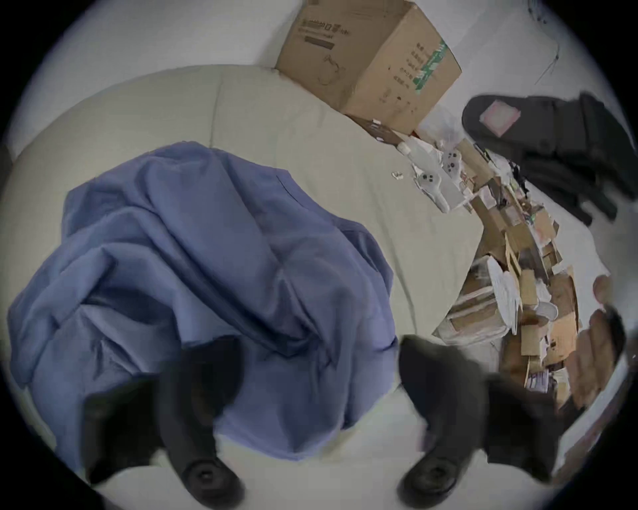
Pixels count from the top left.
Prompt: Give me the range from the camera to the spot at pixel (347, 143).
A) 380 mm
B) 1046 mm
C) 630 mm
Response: A)

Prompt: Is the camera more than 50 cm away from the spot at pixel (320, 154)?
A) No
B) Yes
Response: A)

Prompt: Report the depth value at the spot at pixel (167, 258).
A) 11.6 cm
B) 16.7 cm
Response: A)

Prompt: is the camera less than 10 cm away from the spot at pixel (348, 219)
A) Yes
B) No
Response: B)

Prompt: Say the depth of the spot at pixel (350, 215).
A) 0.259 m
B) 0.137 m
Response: A)

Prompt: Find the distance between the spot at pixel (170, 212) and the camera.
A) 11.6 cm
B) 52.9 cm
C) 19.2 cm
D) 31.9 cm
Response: A)

